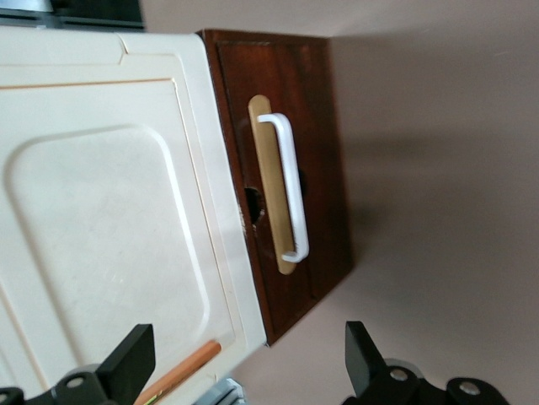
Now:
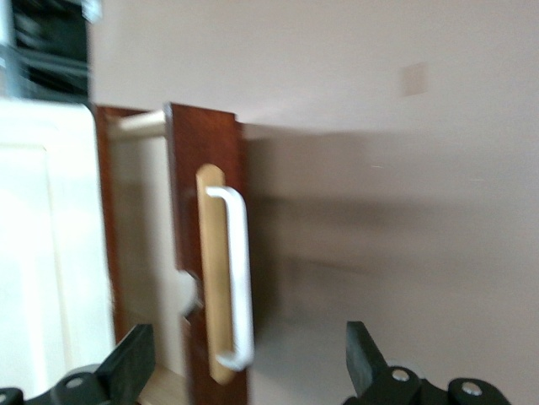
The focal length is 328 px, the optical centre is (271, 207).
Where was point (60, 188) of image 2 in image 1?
[189, 120]
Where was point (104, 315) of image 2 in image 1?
[239, 239]
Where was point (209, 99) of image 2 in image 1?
[284, 20]
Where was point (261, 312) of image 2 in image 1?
[362, 231]
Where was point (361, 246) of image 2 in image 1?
[479, 146]
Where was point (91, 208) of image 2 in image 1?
[215, 138]
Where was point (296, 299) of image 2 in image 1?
[402, 213]
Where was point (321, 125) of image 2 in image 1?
[425, 20]
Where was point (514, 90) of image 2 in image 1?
out of view
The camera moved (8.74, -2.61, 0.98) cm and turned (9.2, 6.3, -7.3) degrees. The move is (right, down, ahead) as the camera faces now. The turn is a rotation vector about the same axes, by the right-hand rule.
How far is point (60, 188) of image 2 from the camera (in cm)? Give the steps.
Same point in image 1: (189, 120)
Lens distortion: small
Without the rotation = (189, 120) rotated by (-9.2, -6.3, 7.3) degrees = (161, 161)
Parallax in x = 161 - 60 = 101 px
Pixels from centre = 161 - 271 = -110 px
Depth = (focal length · move right - pixels from centre · move ahead) / parallax = (328 · 8.74 - (-110) · 0.98) / 101 = (2866.72 - (-107.8)) / 101 = 2974.52 / 101 = 29.5 cm
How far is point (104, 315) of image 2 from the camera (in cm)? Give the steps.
Same point in image 1: (239, 239)
Lens distortion: small
Without the rotation = (239, 239) rotated by (-9.2, -6.3, 7.3) degrees = (193, 288)
Parallax in x = 193 - 104 = 89 px
Pixels from centre = 193 - 271 = -78 px
Depth = (focal length · move right - pixels from centre · move ahead) / parallax = (328 · 8.74 - (-78) · 0.98) / 89 = (2866.72 - (-76.44)) / 89 = 2943.16 / 89 = 33.1 cm
